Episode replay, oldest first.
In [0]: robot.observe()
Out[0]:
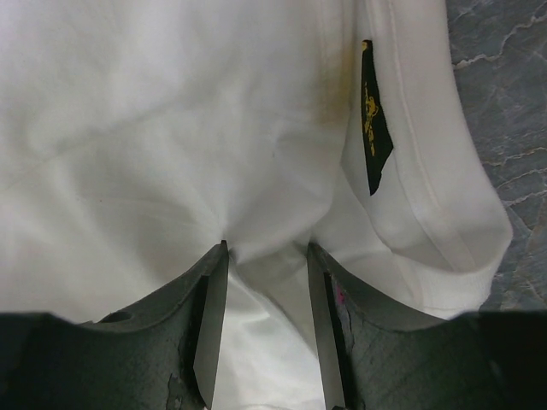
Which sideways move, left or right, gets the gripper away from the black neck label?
left
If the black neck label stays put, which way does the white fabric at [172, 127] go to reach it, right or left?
right
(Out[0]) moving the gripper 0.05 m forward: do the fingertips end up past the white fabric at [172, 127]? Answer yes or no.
yes
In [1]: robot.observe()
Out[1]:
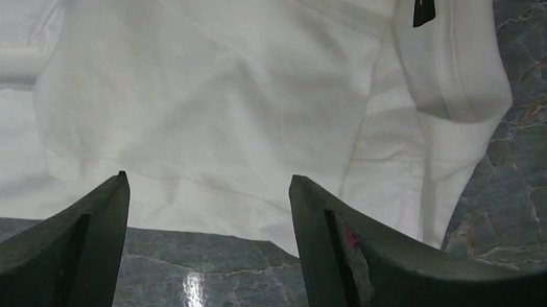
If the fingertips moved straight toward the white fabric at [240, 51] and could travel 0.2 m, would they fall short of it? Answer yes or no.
no
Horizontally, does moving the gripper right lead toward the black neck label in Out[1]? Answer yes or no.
yes
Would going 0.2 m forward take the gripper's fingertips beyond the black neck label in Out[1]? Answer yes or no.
yes
